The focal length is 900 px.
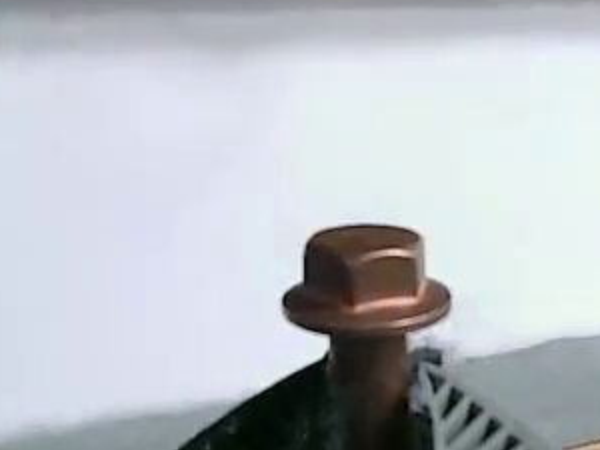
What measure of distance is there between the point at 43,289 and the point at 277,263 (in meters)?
0.13

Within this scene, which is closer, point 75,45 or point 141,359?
point 75,45

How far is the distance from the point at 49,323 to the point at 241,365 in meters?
0.11

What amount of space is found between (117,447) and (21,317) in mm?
86

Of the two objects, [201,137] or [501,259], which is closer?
[201,137]

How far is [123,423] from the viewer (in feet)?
1.69

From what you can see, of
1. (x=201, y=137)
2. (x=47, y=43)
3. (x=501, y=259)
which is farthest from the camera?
(x=501, y=259)

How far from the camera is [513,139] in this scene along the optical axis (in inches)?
22.07

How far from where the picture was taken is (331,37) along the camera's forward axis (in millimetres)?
499

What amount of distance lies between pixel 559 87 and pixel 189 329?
0.896 ft

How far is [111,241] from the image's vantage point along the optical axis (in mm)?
489

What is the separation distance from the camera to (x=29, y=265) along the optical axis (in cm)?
47.8

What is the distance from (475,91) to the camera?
541 millimetres

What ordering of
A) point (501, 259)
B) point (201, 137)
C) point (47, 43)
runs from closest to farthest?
point (47, 43)
point (201, 137)
point (501, 259)

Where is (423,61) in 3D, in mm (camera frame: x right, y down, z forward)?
(72, -95, 523)

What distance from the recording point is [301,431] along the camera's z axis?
113mm

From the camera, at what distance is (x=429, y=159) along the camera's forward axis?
54.3cm

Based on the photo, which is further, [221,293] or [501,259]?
[501,259]

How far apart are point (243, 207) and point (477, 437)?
410 millimetres

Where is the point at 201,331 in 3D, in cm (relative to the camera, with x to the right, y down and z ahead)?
(-5.7, 6.1, 52.1)

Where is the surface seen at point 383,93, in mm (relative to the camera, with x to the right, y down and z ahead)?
(48, -76, 520)

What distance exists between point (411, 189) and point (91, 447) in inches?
9.23

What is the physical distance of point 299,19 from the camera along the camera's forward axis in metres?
0.49
